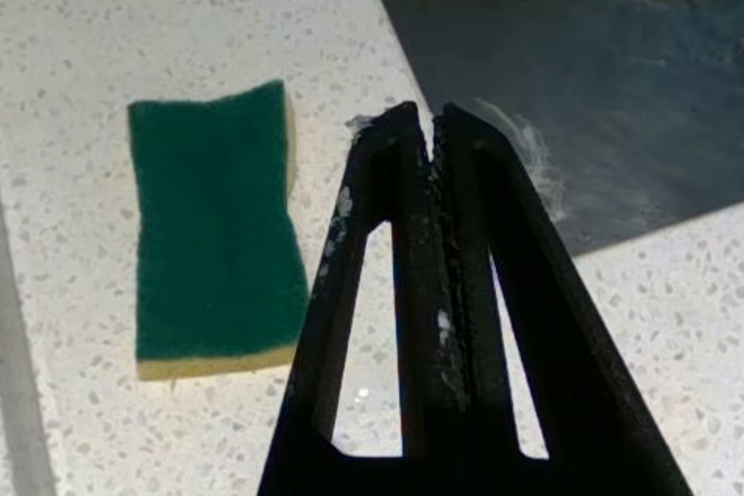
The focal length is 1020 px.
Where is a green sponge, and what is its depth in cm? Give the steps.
Pixel: (220, 286)
Edge pixels: (141, 237), (290, 223)
Apparent size = √((290 − 141)² + (237 − 223)²) = 150 px
Real size ≈ 5.1 cm
Depth = focal length × real size / apparent size = 1020 × 5.1 / 150 = 34.7 cm
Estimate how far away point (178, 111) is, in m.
0.368
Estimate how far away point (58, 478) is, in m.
0.309
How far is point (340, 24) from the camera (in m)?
0.384
